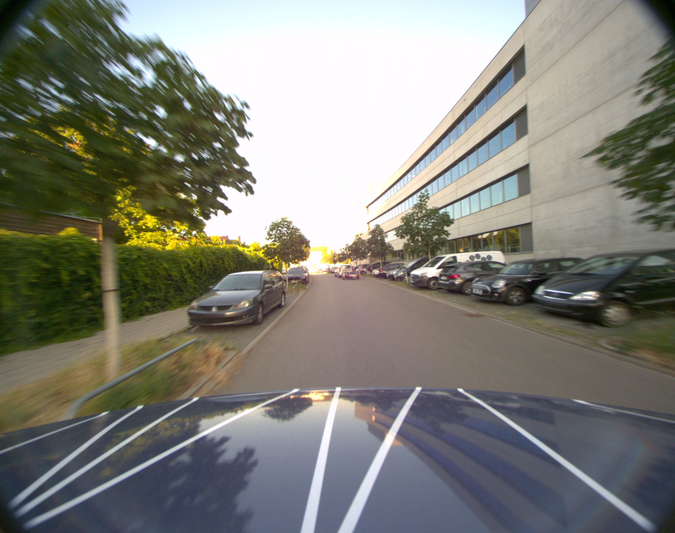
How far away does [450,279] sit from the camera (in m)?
10.4

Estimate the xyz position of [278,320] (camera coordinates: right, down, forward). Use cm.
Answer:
(-191, 162, 750)

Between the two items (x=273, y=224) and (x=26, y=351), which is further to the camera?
(x=273, y=224)

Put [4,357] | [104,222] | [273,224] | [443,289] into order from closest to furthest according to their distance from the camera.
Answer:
1. [104,222]
2. [4,357]
3. [443,289]
4. [273,224]

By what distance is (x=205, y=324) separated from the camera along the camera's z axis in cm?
542

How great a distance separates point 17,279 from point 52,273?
2.10ft

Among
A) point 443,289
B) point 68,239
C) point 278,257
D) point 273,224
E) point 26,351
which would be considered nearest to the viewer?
point 26,351

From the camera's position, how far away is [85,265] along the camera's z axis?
594cm

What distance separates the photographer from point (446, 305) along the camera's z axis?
9211 millimetres

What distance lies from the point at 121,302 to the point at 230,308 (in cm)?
416

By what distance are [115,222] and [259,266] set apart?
746 inches

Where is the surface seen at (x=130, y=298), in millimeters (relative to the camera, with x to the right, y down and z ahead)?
(-6562, 922, 7466)

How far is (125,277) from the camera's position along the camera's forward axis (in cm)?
720

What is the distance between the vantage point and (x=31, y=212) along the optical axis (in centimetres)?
229

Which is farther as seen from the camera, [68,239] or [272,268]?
[272,268]

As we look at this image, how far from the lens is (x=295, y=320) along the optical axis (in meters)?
7.63

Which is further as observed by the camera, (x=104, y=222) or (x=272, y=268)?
(x=272, y=268)

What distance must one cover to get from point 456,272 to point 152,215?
1066 centimetres

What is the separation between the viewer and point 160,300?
8528 mm

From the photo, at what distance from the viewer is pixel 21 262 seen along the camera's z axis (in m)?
4.71

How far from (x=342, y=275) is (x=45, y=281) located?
22.4m

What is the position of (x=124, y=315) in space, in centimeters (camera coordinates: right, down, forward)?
(-653, 140, 724)

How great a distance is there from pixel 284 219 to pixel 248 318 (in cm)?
1006
